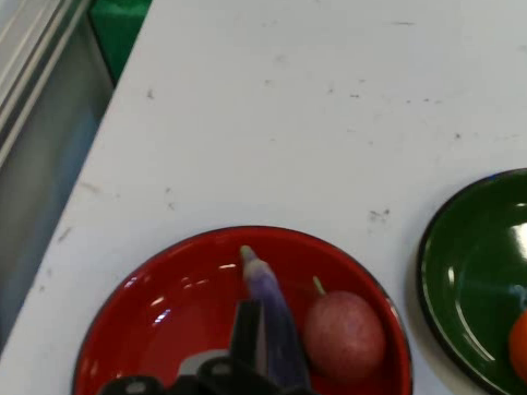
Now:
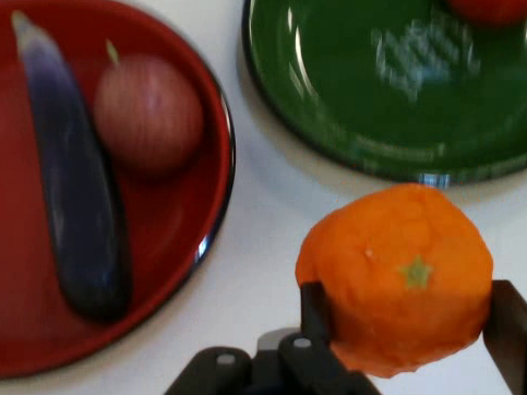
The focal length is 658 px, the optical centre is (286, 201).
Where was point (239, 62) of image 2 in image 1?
[409, 299]
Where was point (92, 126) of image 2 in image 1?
[300, 340]
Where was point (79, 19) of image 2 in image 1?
[288, 252]
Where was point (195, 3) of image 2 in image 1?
[372, 245]
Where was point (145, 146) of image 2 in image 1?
[345, 364]
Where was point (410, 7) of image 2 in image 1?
out of view
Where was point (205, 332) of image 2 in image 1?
out of view
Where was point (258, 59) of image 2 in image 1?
[429, 301]
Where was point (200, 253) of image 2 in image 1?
out of view
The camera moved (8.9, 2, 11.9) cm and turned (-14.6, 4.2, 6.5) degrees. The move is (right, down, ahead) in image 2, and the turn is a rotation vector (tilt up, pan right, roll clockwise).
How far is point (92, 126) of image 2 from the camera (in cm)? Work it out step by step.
Same point in image 1: (300, 340)
Lens distortion: small
Without the rotation = (300, 340) rotated by (14.6, -4.2, -6.5) degrees = (258, 171)
Shift in x = 258 - 92 = 166 px
Pixels from centre = 258 - 286 = -28 px
Depth = (focal length * move right - pixels from centre * move ahead) / shift = (658 * 8.9 - (-28) * 11.9) / 166 = (5856.2 - (-333.2)) / 166 = 6189.4 / 166 = 37.3 cm
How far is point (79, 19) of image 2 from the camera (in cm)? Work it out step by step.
Same point in image 1: (288, 252)
Lens distortion: small
Without the rotation = (288, 252) rotated by (14.6, -4.2, -6.5) degrees = (235, 85)
Shift in x = 235 - 79 = 156 px
Pixels from centre = 235 - 286 = -51 px
Depth = (focal length * move right - pixels from centre * move ahead) / shift = (658 * 8.9 - (-51) * 11.9) / 156 = (5856.2 - (-606.9)) / 156 = 6463.1 / 156 = 41.4 cm
